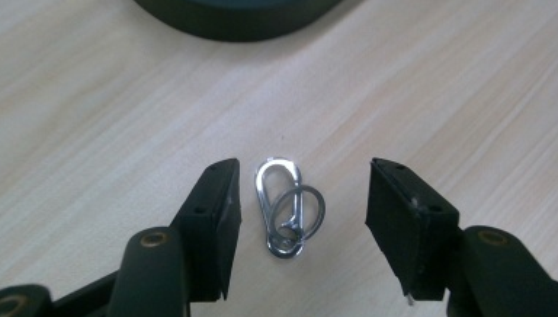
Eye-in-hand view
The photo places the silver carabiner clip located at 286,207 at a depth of 157 mm.
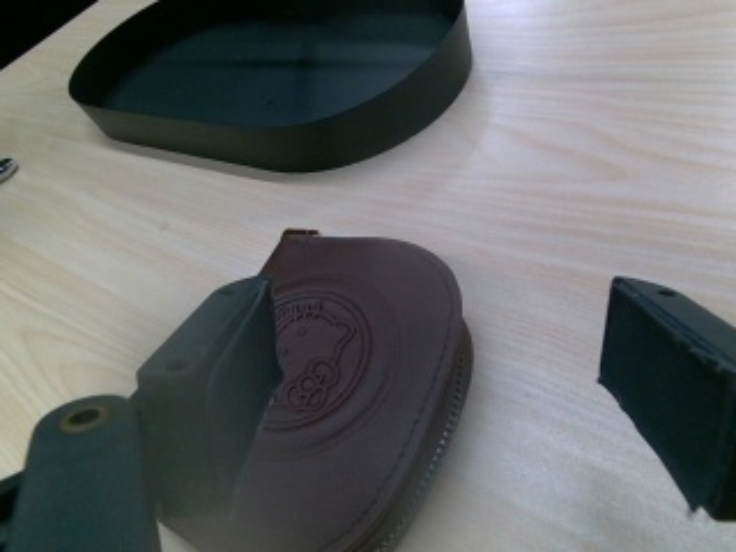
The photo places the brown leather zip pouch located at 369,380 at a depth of 144 mm.
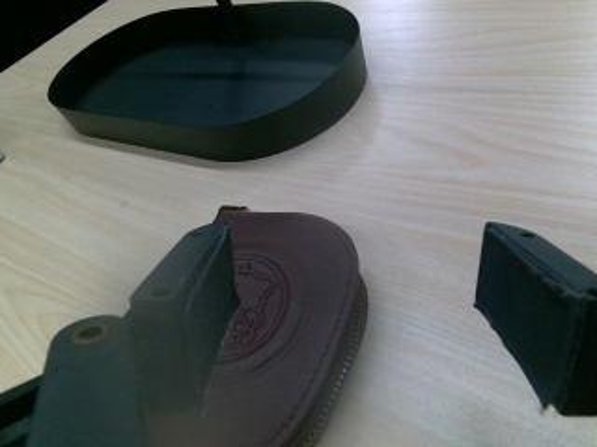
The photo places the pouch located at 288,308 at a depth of 155 mm.
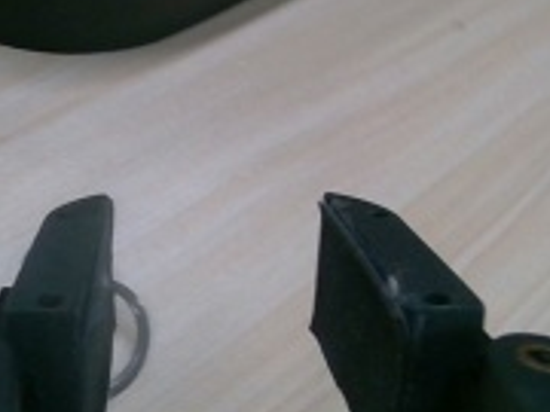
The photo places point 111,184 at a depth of 184 mm.
